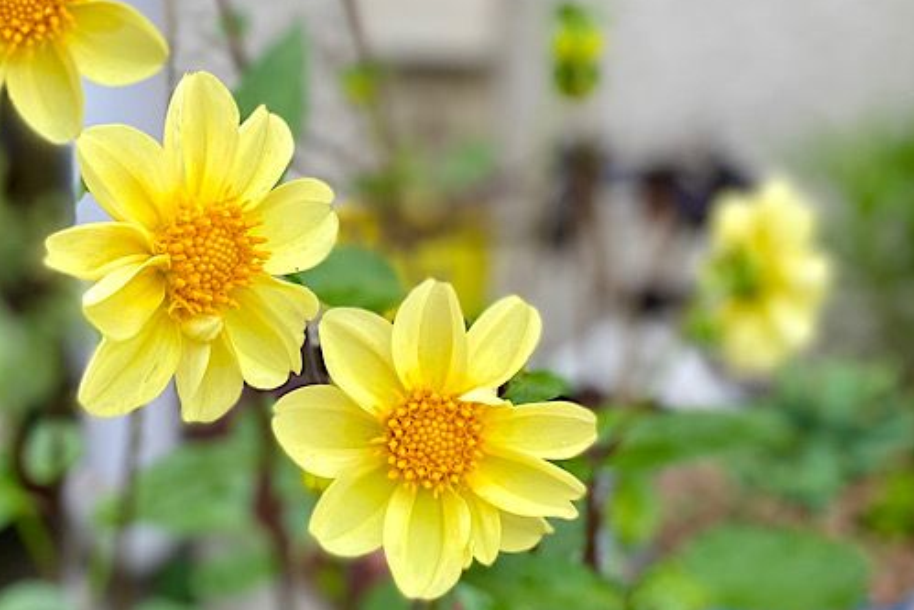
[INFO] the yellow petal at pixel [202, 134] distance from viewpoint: 19.5 inches
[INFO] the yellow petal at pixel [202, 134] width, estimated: 0.6 inches
